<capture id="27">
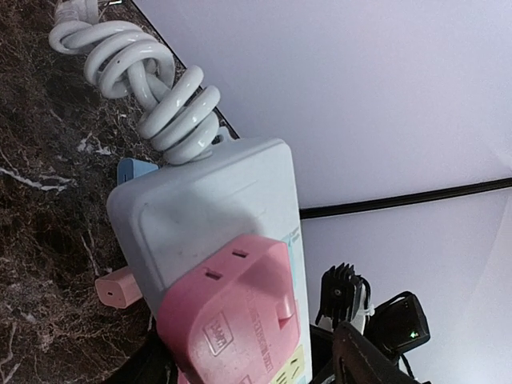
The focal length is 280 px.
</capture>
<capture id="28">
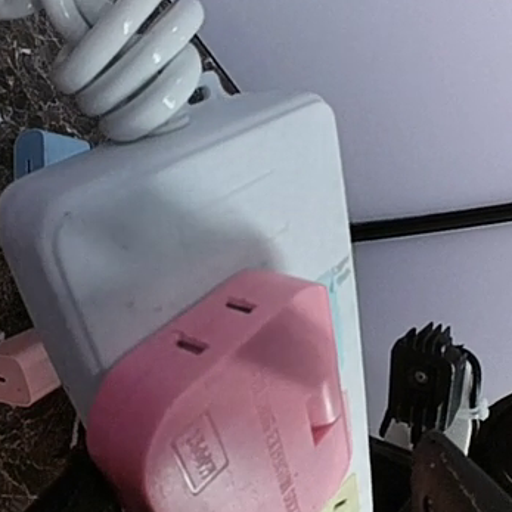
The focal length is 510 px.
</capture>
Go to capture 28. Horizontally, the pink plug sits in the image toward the left.
